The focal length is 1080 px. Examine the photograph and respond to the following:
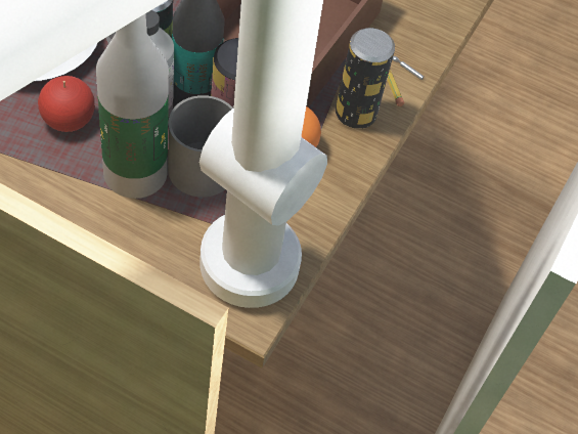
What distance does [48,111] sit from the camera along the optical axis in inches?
49.61

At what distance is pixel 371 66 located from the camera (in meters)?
1.248

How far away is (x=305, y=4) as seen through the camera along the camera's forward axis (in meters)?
0.831

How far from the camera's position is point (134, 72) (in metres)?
1.090

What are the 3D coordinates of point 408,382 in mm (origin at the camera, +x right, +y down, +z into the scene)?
(222, 306, 2009)

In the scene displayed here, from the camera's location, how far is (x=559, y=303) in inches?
32.19

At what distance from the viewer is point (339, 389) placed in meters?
1.986

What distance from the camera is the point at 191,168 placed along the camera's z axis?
1.225 meters

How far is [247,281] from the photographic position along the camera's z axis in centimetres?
117.4

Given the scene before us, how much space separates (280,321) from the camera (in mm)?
1192

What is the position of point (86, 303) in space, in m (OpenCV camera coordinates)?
(-0.172, 0.073, 0.910)

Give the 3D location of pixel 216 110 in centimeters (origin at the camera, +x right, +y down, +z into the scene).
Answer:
(-8.5, -12.5, 125.4)
